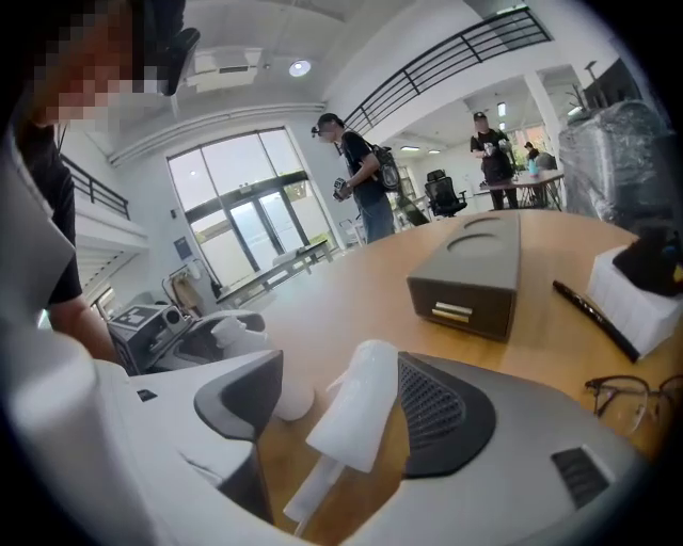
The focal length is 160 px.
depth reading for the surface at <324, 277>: 79 centimetres
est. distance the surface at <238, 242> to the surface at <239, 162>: 296 centimetres
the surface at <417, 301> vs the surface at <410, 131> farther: the surface at <410, 131>
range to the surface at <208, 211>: 416 centimetres
